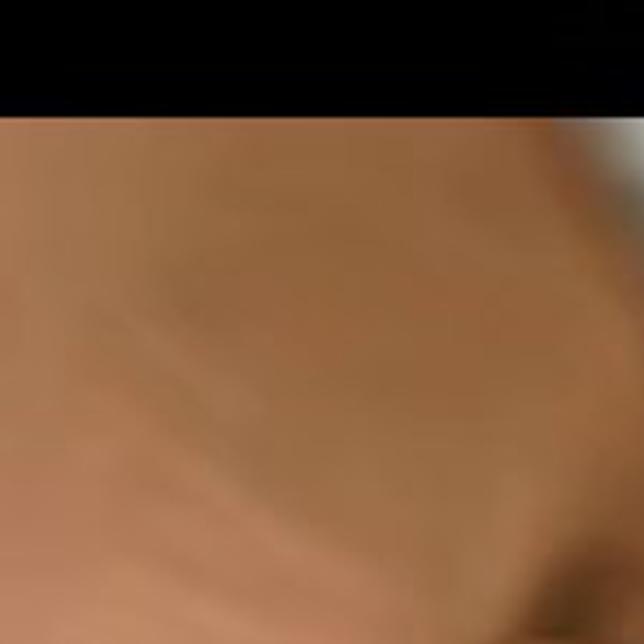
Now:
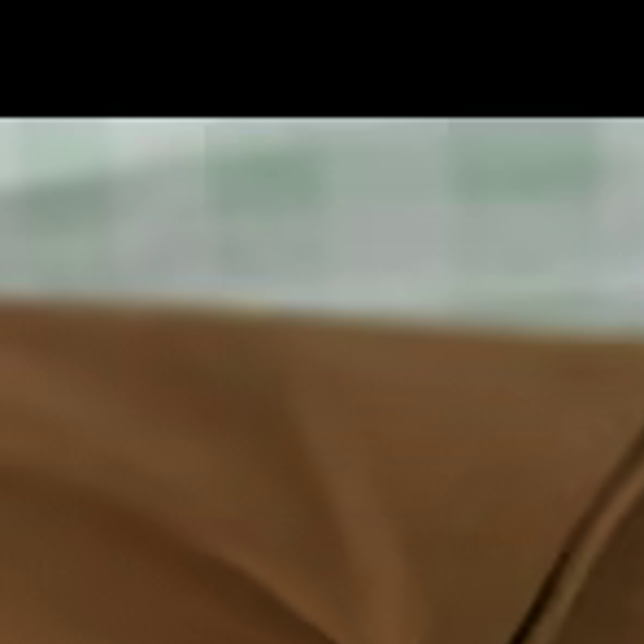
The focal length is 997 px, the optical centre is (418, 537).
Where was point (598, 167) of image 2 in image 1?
out of view
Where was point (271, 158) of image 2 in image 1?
out of view
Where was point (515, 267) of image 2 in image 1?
out of view
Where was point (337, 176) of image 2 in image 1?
out of view
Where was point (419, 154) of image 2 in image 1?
out of view
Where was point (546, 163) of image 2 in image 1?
out of view
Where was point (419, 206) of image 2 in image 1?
out of view
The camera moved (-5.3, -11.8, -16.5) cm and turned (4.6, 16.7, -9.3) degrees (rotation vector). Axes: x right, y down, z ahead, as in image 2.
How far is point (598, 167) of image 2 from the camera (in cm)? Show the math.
In image 1: out of view, so can't triangulate
Depth ~ 23.4 cm
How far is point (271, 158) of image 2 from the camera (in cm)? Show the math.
In image 1: out of view, so can't triangulate
Depth ~ 27.7 cm
